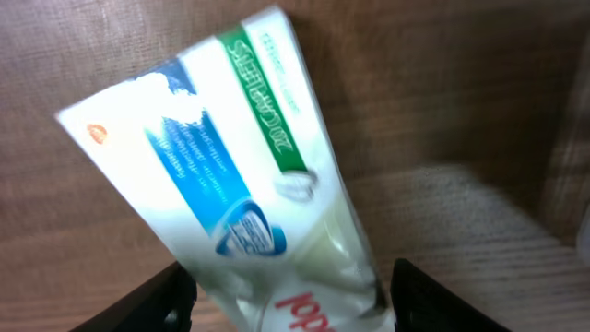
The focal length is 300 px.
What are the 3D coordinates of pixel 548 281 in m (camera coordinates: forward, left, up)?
(0.137, -0.117, -0.053)

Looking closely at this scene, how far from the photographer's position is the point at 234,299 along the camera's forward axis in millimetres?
83

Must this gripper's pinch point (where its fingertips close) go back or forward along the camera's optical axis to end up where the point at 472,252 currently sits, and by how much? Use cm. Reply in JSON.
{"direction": "forward", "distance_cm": 2.9}

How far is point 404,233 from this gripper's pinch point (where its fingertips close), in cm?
4.8

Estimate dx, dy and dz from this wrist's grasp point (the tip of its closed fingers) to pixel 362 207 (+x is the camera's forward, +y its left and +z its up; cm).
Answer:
(1.4, -2.5, 1.9)

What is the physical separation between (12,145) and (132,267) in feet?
0.18

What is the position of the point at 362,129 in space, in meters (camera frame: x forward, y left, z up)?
(0.095, -0.021, 0.012)

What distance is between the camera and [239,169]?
6.9 centimetres

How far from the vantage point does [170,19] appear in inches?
3.06

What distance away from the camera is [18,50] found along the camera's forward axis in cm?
7.8

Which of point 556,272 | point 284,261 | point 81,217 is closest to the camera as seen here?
point 284,261

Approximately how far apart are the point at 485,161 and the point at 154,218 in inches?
4.20

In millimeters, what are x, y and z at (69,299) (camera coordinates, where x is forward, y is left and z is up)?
(118, 90, -53)

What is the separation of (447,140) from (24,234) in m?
0.15

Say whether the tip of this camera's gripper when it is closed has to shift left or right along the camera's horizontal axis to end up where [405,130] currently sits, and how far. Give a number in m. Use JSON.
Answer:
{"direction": "right", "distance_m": 0.036}

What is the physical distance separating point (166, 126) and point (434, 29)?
7.6cm

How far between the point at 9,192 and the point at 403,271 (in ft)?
0.41

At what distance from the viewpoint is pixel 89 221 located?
10.3 cm

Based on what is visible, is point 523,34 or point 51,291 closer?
point 523,34

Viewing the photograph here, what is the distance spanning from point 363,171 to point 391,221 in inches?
1.01

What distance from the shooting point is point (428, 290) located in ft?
0.23

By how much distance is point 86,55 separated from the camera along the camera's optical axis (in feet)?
0.26

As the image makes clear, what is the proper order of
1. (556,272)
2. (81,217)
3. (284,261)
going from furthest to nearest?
(556,272)
(81,217)
(284,261)

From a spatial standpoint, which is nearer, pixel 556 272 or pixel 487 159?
pixel 487 159

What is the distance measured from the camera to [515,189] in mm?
111

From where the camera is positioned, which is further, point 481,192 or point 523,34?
point 481,192

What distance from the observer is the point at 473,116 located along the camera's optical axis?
0.317 feet
